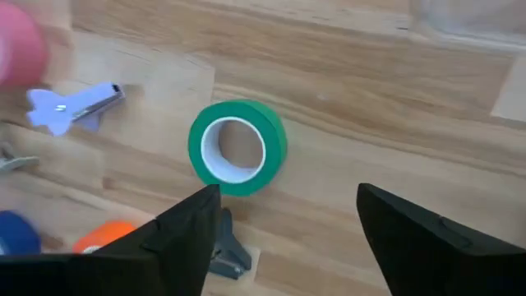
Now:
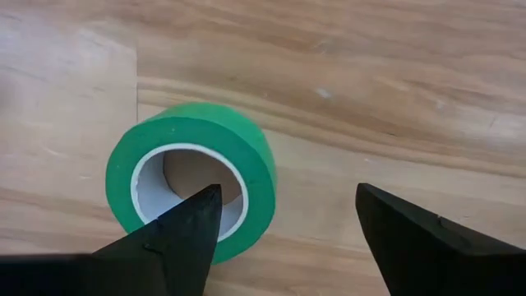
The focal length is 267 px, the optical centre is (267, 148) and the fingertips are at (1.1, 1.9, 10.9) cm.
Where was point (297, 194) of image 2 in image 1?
[301, 161]
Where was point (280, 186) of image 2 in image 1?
[290, 156]
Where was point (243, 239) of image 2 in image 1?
[258, 182]
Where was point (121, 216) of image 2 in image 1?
[196, 165]
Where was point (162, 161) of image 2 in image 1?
[218, 132]
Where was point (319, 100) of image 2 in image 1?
[319, 102]
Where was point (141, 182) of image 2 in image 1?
[206, 142]
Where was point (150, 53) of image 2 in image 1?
[223, 69]
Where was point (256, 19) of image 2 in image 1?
[285, 53]
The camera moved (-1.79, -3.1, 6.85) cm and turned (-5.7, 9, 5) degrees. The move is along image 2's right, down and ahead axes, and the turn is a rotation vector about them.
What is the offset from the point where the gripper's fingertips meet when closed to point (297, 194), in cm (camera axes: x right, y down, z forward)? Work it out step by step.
Match in image 1: (301, 161)
Lens distortion: small
Corrected for the turn = (301, 161) rotated by (5.7, -9, -5) degrees = (259, 133)
Shift in y = 133 - 194 = -61 px
Pixels from centre = 133 - 148 = -15 px
Depth = (focal length * move down - pixels from centre * move ahead) / shift = (267 * (-3.1) - (-15) * 6.85) / (-61) = (-827.7 - (-102.75)) / (-61) = -724.95 / (-61) = 11.9 cm
Right of the camera = (x - centre x) * depth / focal length = (297 - 267) * 11.9 / 267 = 1.3 cm
Down from the camera = (y - centre y) * depth / focal length = (194 - 148) * 11.9 / 267 = 2.1 cm
From the fingertips = (right, down, depth) - fingertips = (1.3, 2.1, 11.9) - (1.1, 1.9, 10.9) = (0.2, 0.2, 1.0) cm
Would closing now pinch that exact spot? maybe
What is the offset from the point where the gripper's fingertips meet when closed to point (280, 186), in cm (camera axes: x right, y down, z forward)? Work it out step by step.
Match in image 1: (290, 156)
Lens distortion: small
Corrected for the turn = (290, 156) rotated by (5.7, -9, -5) degrees = (247, 129)
Shift in y = 129 - 186 = -57 px
Pixels from centre = 129 - 148 = -19 px
Depth = (focal length * move down - pixels from centre * move ahead) / shift = (267 * (-3.1) - (-19) * 6.85) / (-57) = (-827.7 - (-130.15)) / (-57) = -697.55 / (-57) = 12.2 cm
Right of the camera = (x - centre x) * depth / focal length = (280 - 267) * 12.2 / 267 = 0.6 cm
Down from the camera = (y - centre y) * depth / focal length = (186 - 148) * 12.2 / 267 = 1.7 cm
From the fingertips = (right, down, depth) - fingertips = (0.6, 1.7, 12.2) - (1.1, 1.9, 10.9) = (-0.5, -0.2, 1.3) cm
Would closing now pinch that exact spot? maybe
